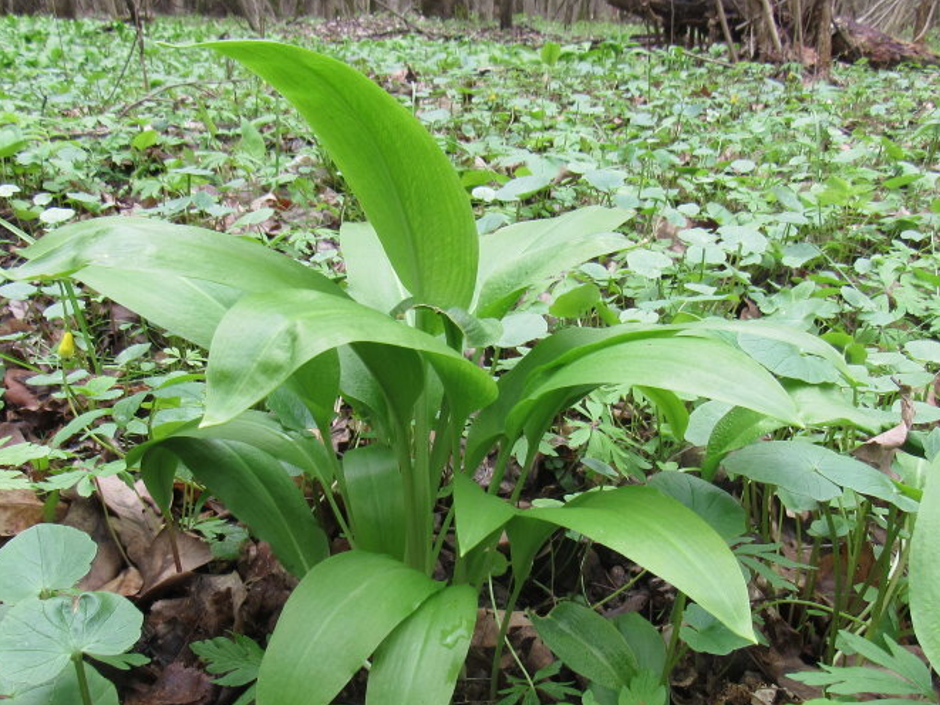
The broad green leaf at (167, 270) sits thirty-one centimetres from the camera.
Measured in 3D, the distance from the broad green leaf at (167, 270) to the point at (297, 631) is thirteen centimetres.
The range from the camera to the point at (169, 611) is thirty-eight centimetres.
